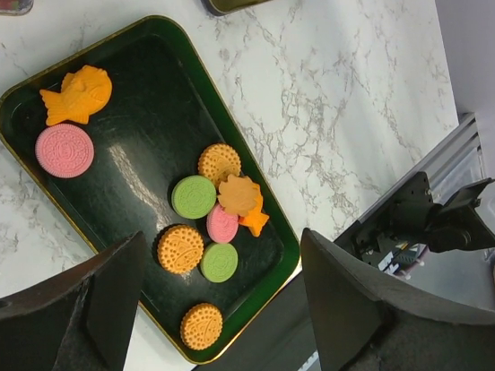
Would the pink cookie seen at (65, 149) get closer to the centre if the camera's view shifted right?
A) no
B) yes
A
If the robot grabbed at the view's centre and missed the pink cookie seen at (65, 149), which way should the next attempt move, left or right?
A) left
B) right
A
